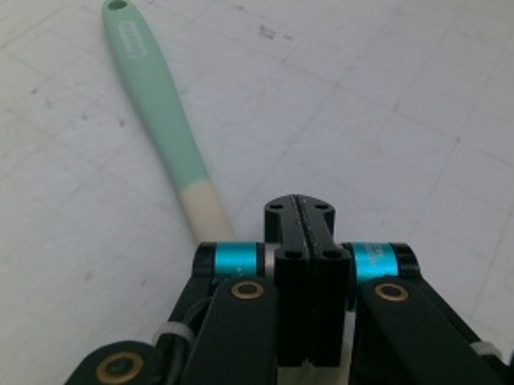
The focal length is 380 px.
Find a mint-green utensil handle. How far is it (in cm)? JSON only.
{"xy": [158, 98], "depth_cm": 13.7}
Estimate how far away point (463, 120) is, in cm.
13.9
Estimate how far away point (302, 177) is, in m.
0.12
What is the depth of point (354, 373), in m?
0.07
